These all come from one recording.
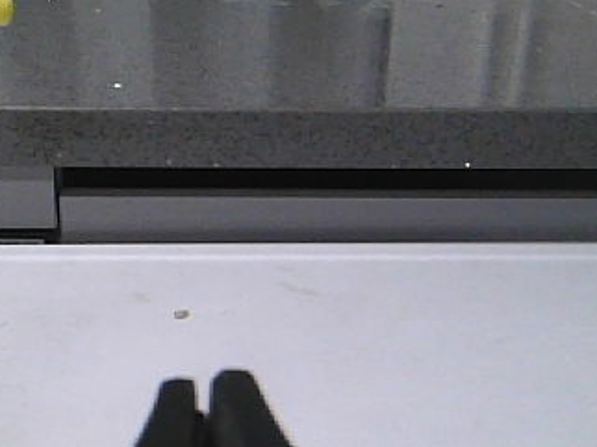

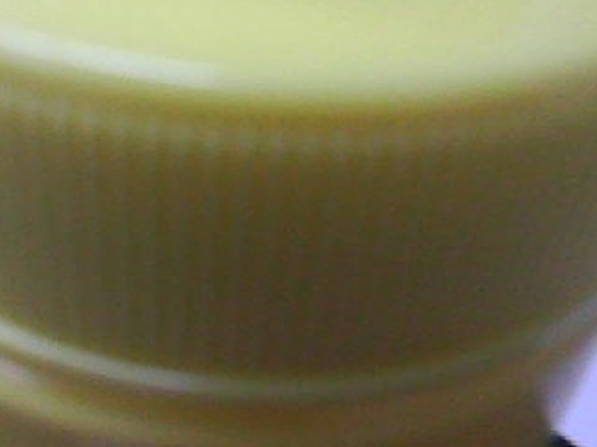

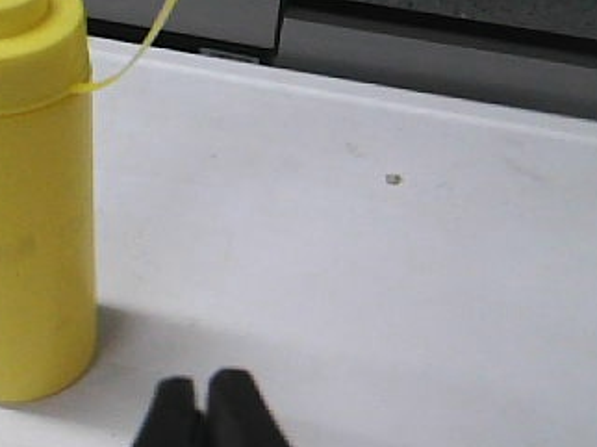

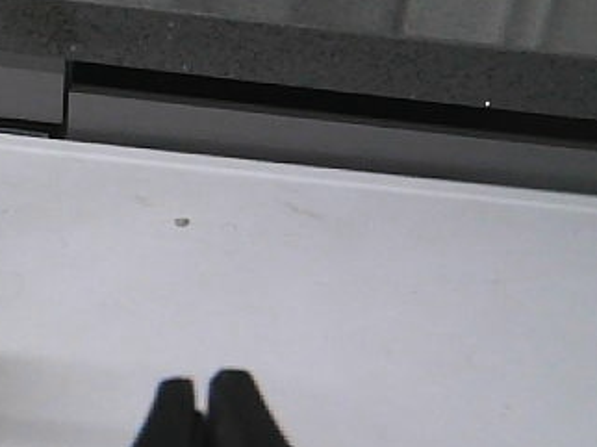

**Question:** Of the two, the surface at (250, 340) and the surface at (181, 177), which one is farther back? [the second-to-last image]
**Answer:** the surface at (181, 177)

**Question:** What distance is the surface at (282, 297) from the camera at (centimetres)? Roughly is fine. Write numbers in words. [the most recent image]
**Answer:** forty-six centimetres

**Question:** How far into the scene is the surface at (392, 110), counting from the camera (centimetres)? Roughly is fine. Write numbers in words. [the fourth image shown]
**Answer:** sixty-one centimetres

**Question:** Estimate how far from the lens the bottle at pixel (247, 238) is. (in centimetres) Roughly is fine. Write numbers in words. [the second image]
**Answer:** six centimetres

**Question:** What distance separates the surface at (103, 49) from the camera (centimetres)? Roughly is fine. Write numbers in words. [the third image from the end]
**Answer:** seven centimetres

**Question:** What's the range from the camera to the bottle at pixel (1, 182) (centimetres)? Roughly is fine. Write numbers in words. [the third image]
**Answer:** twenty-seven centimetres

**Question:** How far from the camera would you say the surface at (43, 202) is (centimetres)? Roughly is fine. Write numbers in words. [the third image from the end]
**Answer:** six centimetres

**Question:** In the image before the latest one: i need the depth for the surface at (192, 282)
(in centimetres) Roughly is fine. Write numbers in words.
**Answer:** forty-two centimetres

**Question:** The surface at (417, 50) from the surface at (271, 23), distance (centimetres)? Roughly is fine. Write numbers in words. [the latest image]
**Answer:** nine centimetres

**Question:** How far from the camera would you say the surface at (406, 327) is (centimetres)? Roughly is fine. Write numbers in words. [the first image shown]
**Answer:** fifty-two centimetres

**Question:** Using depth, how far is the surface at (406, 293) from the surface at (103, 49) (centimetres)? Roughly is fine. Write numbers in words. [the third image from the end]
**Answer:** three centimetres

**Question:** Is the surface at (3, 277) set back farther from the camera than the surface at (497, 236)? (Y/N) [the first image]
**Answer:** N

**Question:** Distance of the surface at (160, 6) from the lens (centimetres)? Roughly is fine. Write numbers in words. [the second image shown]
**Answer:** seven centimetres

